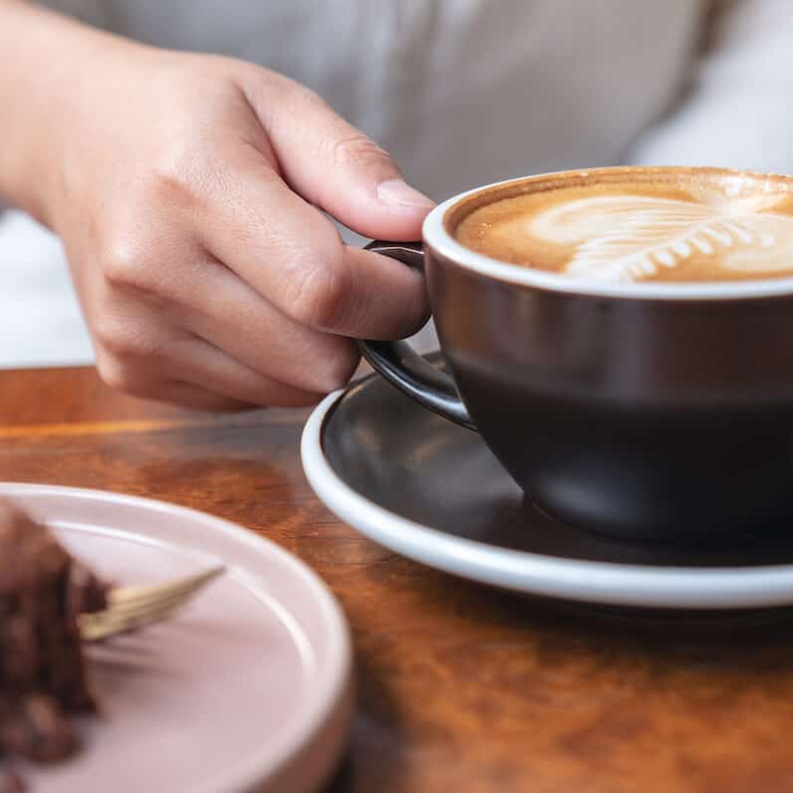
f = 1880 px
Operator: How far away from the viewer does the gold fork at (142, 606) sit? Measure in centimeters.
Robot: 34.9 centimeters.
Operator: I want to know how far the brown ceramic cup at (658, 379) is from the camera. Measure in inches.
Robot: 14.5 inches.
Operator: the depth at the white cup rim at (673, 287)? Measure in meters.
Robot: 0.363 meters.
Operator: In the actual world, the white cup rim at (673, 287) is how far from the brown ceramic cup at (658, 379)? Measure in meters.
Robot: 0.018 meters.
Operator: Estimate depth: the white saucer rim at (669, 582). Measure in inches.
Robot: 13.7 inches.
